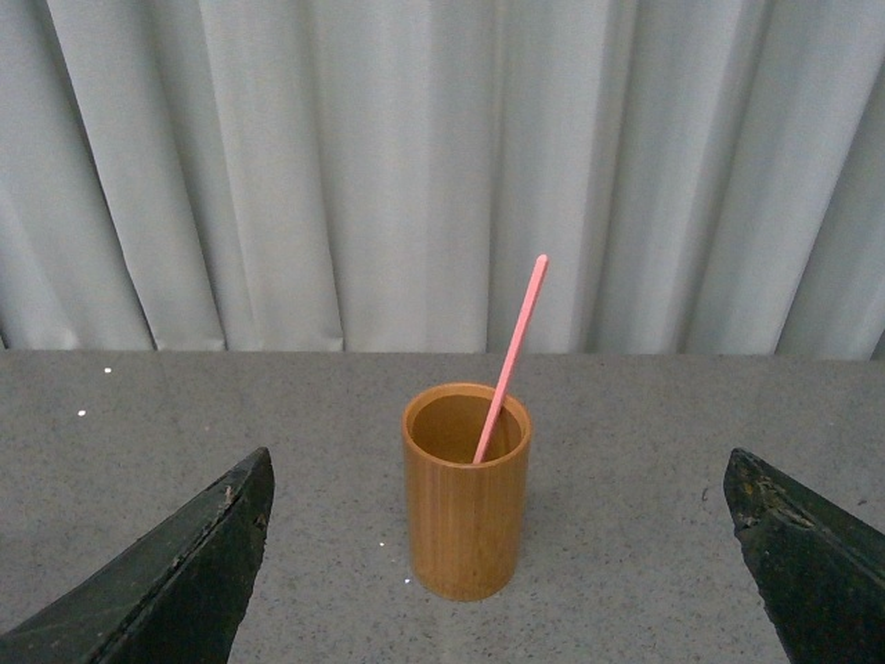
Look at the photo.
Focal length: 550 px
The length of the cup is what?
14.8 cm
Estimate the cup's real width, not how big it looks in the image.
7.4 cm
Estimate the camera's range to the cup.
33.1 cm
